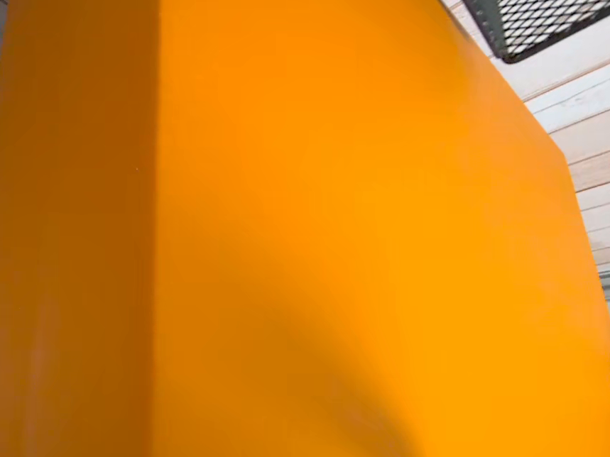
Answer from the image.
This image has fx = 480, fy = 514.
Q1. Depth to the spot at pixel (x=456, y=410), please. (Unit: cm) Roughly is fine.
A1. 11 cm

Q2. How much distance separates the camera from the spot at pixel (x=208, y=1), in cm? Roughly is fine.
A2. 9 cm

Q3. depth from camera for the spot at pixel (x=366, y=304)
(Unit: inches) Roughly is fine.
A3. 4 in

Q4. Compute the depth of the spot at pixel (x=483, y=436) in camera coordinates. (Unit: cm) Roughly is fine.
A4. 12 cm

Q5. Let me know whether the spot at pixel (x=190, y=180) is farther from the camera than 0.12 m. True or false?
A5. false

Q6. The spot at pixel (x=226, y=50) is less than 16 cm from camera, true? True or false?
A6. true

